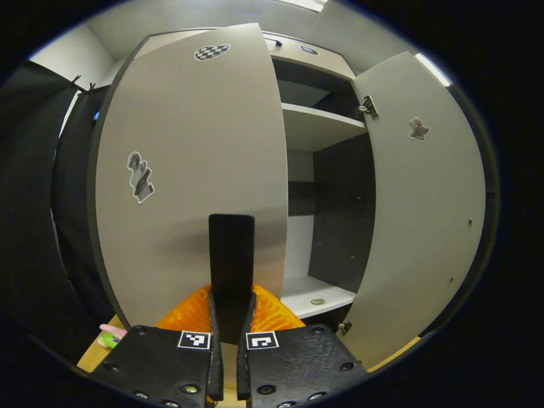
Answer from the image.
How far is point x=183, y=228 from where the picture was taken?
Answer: about 19.0 centimeters
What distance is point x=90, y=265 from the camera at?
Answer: about 40.1 centimeters
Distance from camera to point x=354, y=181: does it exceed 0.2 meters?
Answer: yes
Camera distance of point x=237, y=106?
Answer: about 20.3 centimeters
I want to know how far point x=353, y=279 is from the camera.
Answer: about 37.5 centimeters
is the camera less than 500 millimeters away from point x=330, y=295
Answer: yes
